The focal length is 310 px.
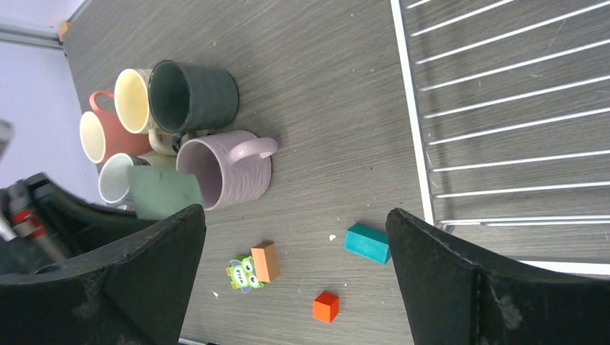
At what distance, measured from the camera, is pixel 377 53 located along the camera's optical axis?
325mm

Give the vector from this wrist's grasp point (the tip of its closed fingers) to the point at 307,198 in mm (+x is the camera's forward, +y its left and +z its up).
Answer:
(256, -11, -11)

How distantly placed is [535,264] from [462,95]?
0.550ft

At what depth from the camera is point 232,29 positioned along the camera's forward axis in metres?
0.42

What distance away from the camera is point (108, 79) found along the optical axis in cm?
62.5

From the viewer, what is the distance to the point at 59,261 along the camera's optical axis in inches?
8.22

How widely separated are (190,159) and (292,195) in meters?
0.14

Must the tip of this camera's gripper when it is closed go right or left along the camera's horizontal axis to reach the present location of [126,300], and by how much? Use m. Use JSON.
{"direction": "left", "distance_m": 0.043}

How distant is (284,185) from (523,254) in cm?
27.3

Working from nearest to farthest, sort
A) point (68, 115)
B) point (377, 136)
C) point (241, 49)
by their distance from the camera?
point (377, 136) → point (241, 49) → point (68, 115)

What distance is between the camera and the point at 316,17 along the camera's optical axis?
35.5cm

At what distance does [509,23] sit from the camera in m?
0.26

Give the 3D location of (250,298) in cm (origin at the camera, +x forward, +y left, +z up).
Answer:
(50.1, 8.2, -19.8)

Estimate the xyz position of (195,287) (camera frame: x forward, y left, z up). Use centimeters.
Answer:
(58.2, 19.9, -20.8)

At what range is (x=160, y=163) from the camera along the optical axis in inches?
17.54

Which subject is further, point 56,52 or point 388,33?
point 56,52

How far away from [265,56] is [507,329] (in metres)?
0.40

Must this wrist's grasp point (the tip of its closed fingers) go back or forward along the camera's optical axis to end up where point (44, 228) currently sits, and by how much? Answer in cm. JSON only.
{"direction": "forward", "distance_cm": 5.6}

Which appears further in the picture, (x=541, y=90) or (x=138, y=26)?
(x=138, y=26)

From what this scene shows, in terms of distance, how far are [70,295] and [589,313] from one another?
9.3cm

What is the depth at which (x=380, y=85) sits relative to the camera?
1.078 ft

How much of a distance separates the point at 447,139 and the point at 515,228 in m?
0.10

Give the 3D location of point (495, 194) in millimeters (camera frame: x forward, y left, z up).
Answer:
(287, -181, -17)

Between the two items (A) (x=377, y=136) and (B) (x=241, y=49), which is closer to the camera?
(A) (x=377, y=136)

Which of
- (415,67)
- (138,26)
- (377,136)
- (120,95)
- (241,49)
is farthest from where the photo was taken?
(138,26)

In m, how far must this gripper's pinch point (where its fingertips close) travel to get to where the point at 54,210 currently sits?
0.18

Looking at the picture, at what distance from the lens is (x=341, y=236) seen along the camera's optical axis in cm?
38.7
